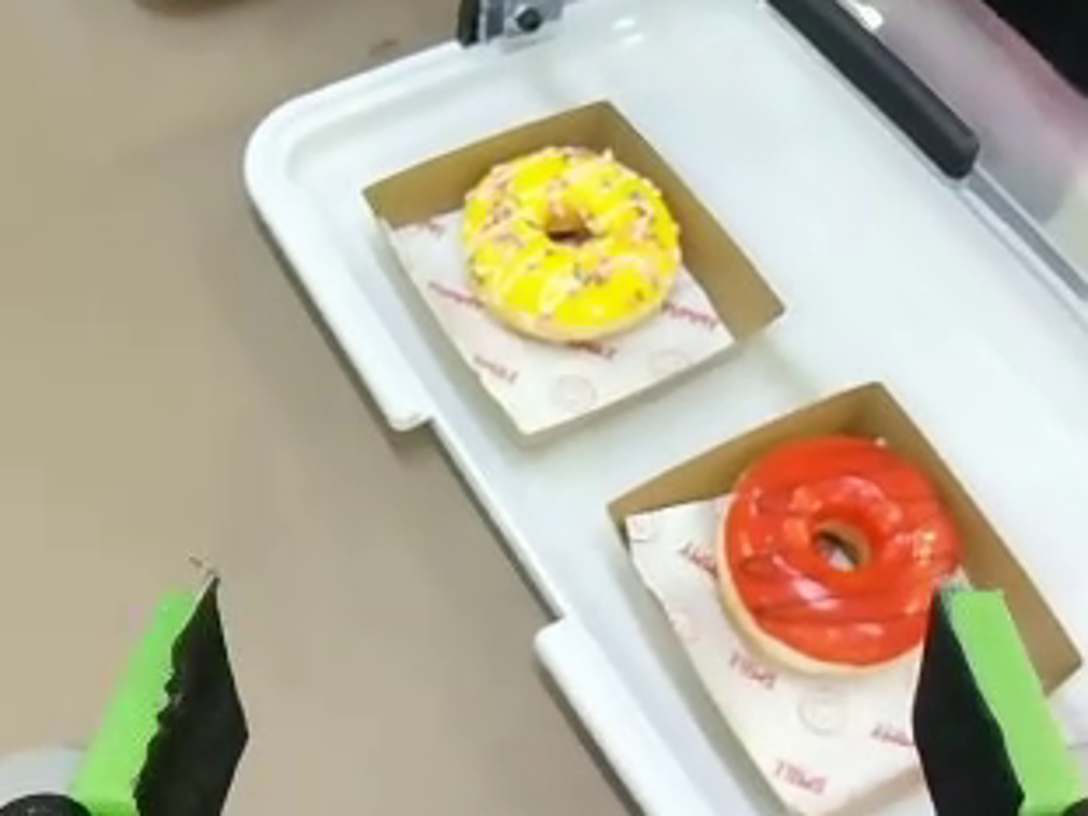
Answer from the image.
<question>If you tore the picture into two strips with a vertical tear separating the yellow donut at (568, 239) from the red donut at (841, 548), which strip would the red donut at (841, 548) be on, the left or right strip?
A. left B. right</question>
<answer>B</answer>
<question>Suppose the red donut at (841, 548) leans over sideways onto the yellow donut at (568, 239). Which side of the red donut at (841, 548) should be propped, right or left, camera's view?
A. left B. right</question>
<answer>A</answer>
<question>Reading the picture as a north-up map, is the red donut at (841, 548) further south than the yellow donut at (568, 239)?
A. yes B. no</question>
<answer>A</answer>
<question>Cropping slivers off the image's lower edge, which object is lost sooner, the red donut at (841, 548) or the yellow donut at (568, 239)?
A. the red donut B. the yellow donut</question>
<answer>A</answer>
